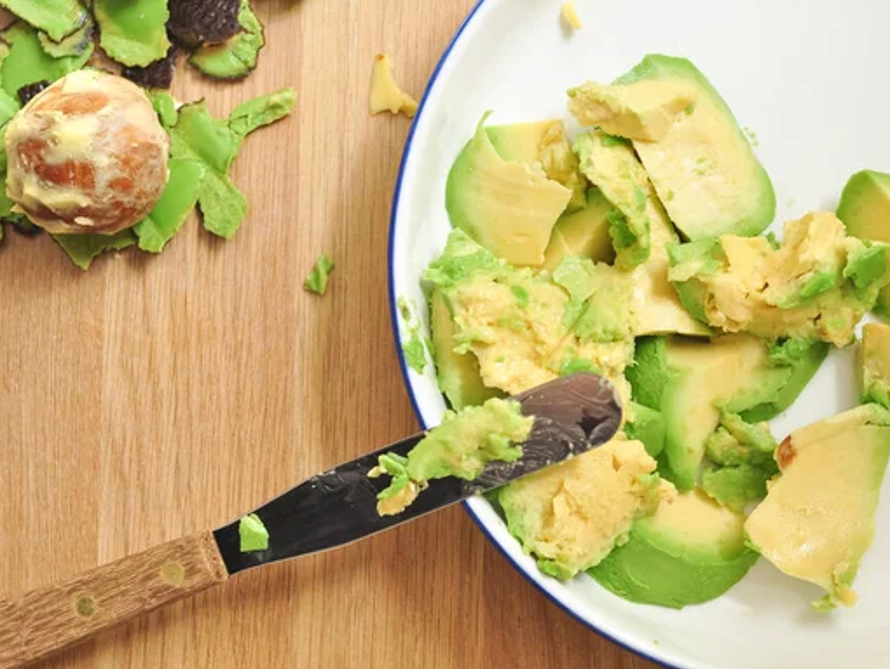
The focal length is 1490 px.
Looking at this picture, how long is the avocado flesh chunk at column 782, row 282?
(a) 0.5in (b) 1.0in (c) 2.0in
c
The metal blade at column 355, row 495: how wide?
0.7in
Can you estimate how long the metal blade at column 355, row 495 is?
(a) 4.0in (b) 6.5in
a
